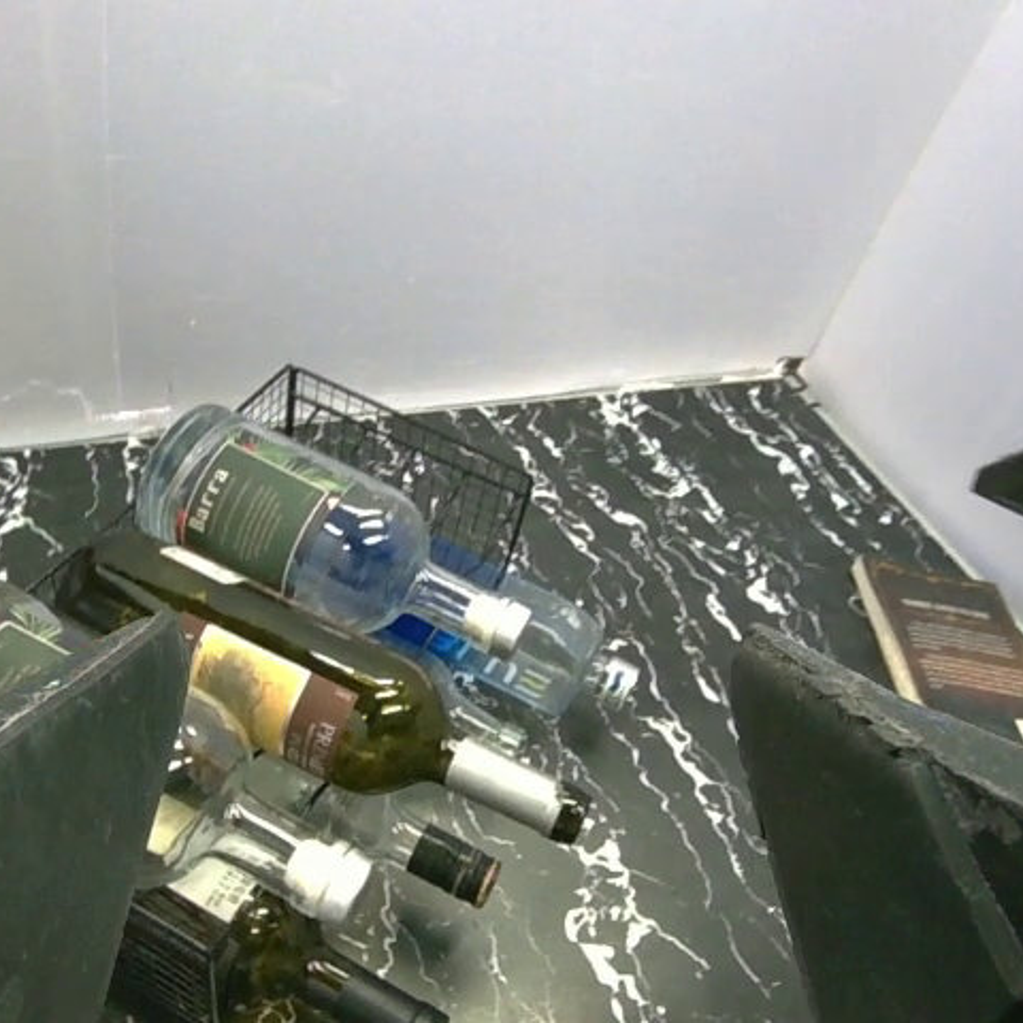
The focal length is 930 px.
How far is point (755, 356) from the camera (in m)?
1.078
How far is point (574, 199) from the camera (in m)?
0.838
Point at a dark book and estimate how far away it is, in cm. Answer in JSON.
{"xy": [964, 666], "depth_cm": 77.5}
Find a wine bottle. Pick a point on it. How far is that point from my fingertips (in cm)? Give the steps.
Where the fingertips would meet: at (452, 630), depth ≈ 14.9 cm
Wine bottle: at (254, 501), depth ≈ 50.8 cm
Ahead = object depth − fingertip depth = 50.8 − 14.9 = 35.9 cm
Right of the fingertips ≈ -11.5 cm
Down from the fingertips ≈ -2.8 cm
Straight-line distance = √(ahead² + right² + down²) = √(35.9² + (-11.5)² + (-2.8)²) = 37.8 cm
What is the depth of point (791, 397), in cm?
105.1
